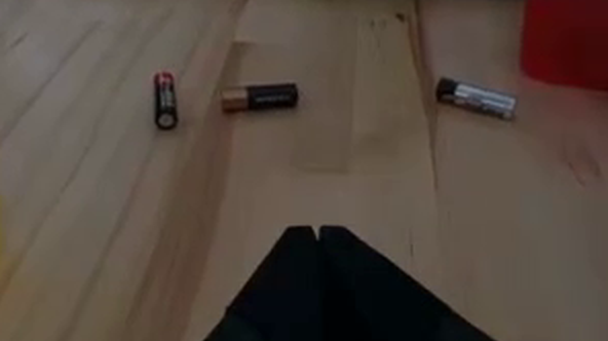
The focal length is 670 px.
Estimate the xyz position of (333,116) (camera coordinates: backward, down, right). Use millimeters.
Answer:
(-417, -34, 18)

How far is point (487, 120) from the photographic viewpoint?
0.418 metres

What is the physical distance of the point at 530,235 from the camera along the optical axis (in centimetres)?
33.7

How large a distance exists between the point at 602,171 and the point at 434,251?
12.2 centimetres

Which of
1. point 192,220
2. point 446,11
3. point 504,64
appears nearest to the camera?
point 192,220

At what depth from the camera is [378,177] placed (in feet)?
1.216

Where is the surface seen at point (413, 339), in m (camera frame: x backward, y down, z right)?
(-0.068, 0.017, 0.011)

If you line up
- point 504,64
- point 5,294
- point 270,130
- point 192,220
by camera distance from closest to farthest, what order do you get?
point 5,294
point 192,220
point 270,130
point 504,64

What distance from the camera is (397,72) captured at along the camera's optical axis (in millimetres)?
463

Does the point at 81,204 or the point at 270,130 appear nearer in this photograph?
the point at 81,204

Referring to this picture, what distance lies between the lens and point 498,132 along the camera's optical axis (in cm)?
40.8

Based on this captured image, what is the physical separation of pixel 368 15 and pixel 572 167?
0.219 metres

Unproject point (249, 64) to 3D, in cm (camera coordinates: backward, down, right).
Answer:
(-46.7, -7.5, -3.9)

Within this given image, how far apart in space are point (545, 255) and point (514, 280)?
0.025m

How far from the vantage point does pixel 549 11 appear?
1.394 feet

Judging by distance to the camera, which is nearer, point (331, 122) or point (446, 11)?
point (331, 122)

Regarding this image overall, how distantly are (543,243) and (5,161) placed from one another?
29.5cm

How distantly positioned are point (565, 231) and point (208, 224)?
0.178 m

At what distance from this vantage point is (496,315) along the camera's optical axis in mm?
297

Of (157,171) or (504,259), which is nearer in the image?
(504,259)

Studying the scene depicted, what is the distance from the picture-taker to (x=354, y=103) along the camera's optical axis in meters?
0.430

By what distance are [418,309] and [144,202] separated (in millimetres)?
290

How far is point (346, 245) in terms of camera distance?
9.6 centimetres
